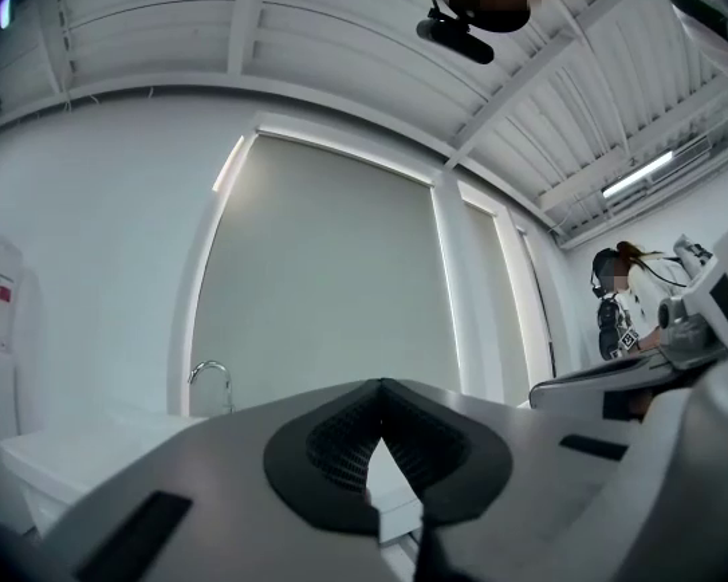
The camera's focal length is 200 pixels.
can see the faucet ... YES
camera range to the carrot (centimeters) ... no carrot in view
3D distance between pixel (452, 156) and pixel (503, 306) (centimeters) ... 146
pixel (539, 361) camera distance (centimeters) ... 153
